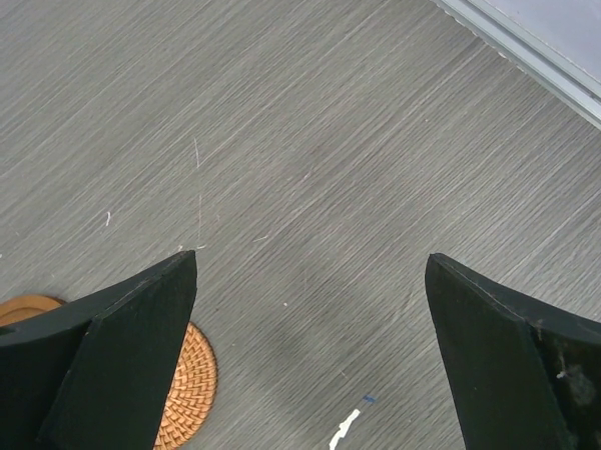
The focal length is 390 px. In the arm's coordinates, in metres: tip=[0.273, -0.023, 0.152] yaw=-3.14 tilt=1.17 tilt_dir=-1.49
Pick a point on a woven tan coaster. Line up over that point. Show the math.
Woven tan coaster: at (190, 399)
Going straight down, the gripper lands at: (346, 294)
Gap right in the image ~ -0.110 m
Gap up in the image ~ -0.072 m
Image right, in the arm's axes = (cos(yaw), sin(yaw)) = (cos(-3.14), sin(-3.14)) = (-1.000, -0.002)
Image up, in the arm's axes = (-sin(yaw), cos(yaw)) = (0.002, -1.000)
Move = gap right * image right + gap up * image up = -0.110 * (-1.000, -0.002) + (-0.072) * (0.002, -1.000) = (0.110, 0.072) m
Goal = tip + move = (0.273, -0.023) + (0.110, 0.072) = (0.383, 0.049) m
Length of the move = sqrt(0.110**2 + 0.072**2) = 0.131 m
Lined up to begin with (within 0.02 m)? 0.131 >= 0.02, so no
